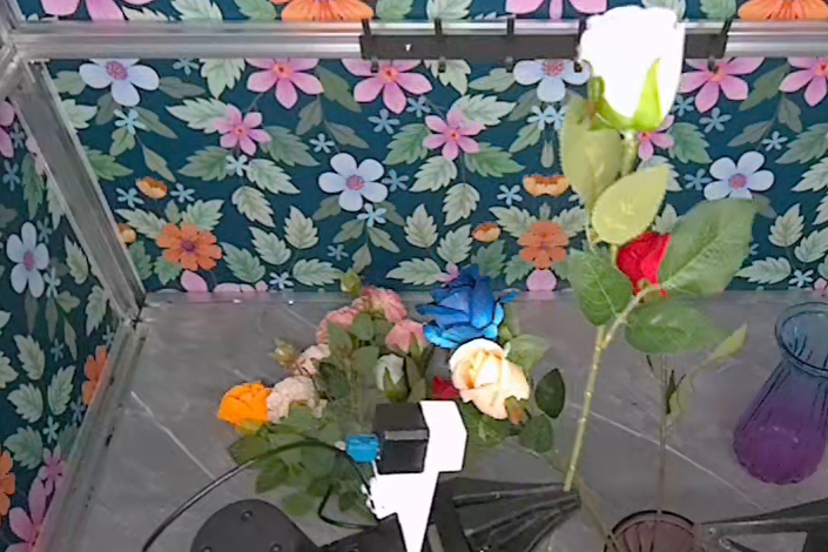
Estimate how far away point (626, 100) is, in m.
0.412
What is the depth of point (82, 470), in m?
1.099
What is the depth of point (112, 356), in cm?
122.1
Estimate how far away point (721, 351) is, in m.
0.681
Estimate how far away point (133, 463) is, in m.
1.058
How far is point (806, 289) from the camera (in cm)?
125.5
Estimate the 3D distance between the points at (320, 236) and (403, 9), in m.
0.349
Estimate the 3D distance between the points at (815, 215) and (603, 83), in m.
0.835
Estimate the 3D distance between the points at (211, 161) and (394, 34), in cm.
30.4
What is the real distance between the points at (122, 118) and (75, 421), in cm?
39.9
